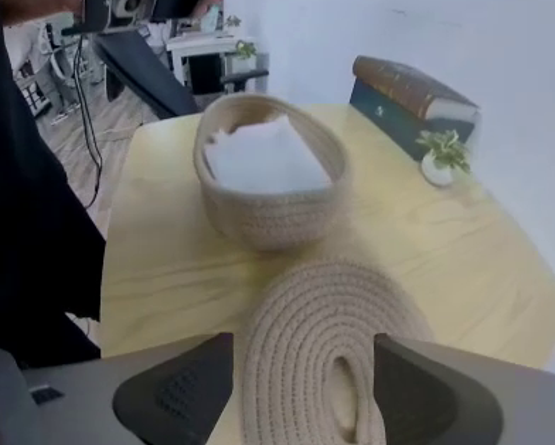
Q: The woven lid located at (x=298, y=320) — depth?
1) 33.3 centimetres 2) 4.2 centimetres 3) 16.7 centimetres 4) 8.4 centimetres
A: 3
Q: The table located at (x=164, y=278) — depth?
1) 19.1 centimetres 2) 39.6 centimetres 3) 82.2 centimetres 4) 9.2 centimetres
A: 1
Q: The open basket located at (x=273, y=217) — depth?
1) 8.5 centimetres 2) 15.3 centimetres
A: 2
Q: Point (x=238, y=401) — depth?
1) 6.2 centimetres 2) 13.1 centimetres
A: 2
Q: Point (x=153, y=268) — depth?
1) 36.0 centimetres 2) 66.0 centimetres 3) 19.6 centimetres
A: 3
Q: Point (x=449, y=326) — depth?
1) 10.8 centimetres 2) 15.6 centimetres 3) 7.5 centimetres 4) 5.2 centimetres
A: 2
